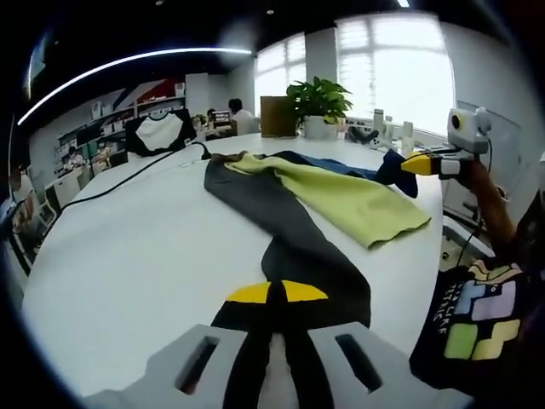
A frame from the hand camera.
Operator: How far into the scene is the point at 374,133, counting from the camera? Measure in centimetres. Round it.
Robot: 76 cm
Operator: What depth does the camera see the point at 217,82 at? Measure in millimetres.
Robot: 4219 mm
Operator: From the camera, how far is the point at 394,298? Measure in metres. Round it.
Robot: 0.10 m
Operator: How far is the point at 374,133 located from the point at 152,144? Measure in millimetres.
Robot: 1218 mm
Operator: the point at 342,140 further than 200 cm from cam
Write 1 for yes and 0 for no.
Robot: 0
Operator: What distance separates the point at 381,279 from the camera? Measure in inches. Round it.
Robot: 5 in
